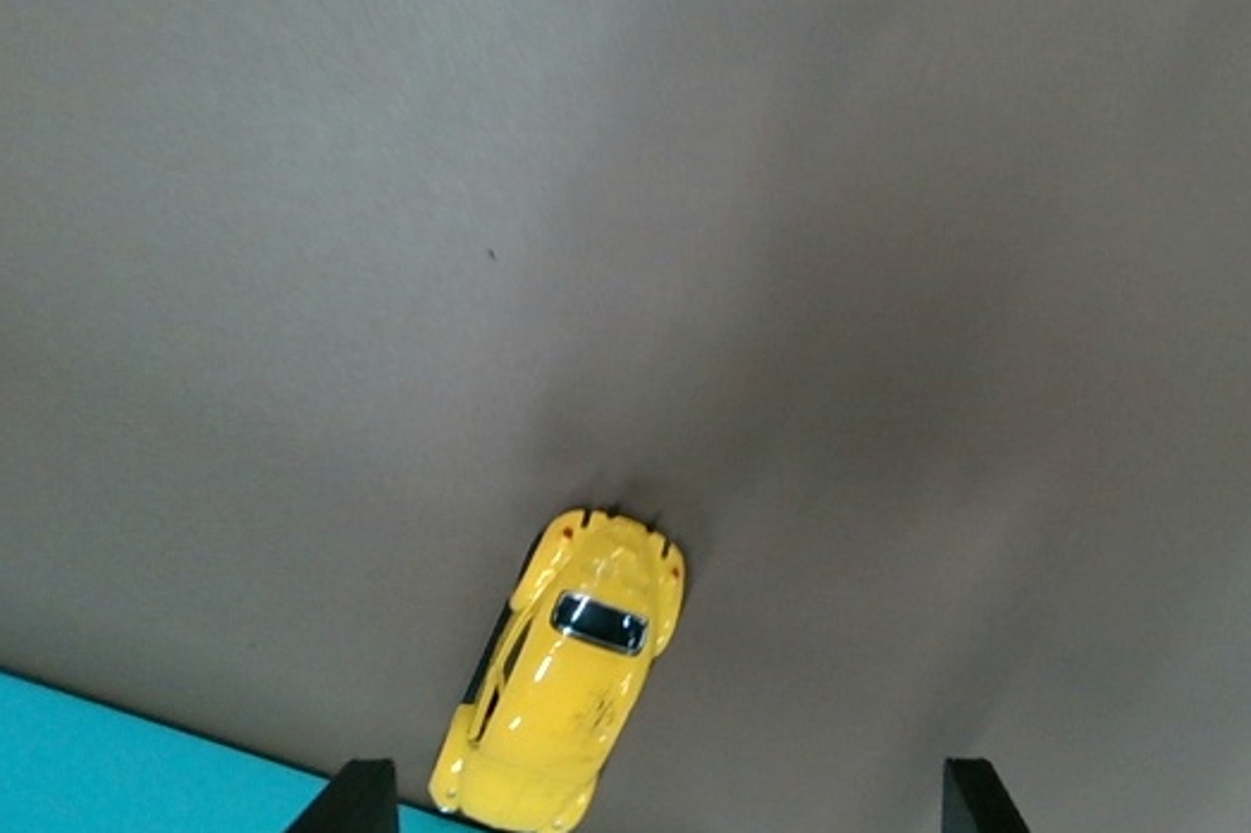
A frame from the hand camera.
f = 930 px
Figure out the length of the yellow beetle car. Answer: Around 10.1cm
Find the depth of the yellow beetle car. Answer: Around 24.6cm
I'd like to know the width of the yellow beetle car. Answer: Around 4.3cm
